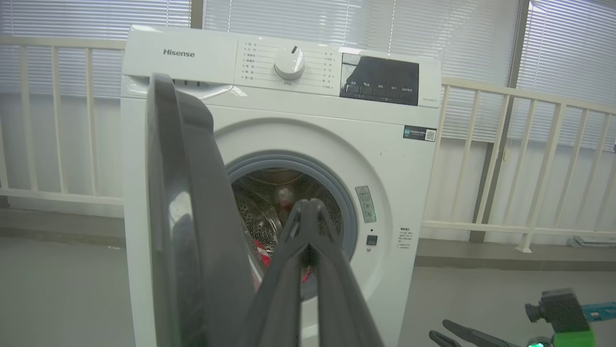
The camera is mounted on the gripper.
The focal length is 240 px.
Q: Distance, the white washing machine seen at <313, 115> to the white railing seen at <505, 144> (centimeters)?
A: ~134.2 centimeters
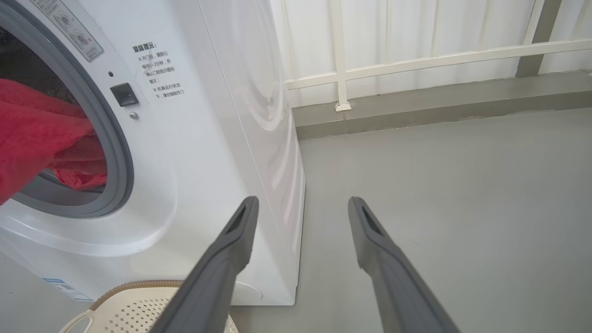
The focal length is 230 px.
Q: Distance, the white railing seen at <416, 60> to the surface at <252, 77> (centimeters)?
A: ~88.2 centimeters
